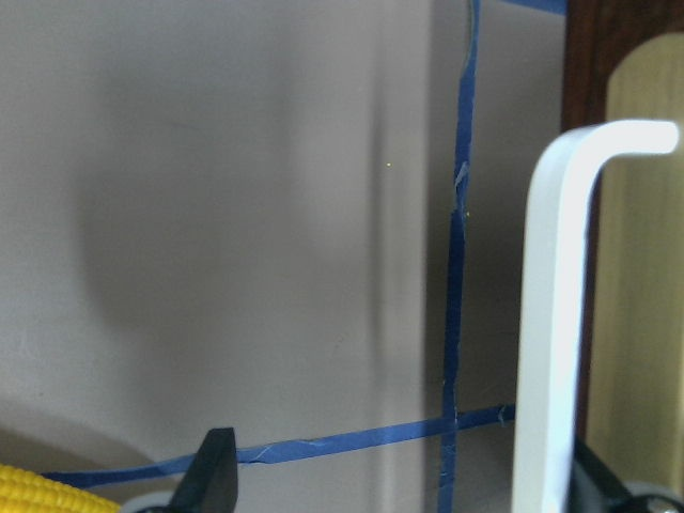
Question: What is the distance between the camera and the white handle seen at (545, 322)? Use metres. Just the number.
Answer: 0.138

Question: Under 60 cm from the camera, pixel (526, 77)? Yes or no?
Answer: Yes

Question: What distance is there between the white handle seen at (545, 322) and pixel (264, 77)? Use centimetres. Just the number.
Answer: 17.2

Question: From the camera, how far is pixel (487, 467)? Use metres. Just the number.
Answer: 0.326

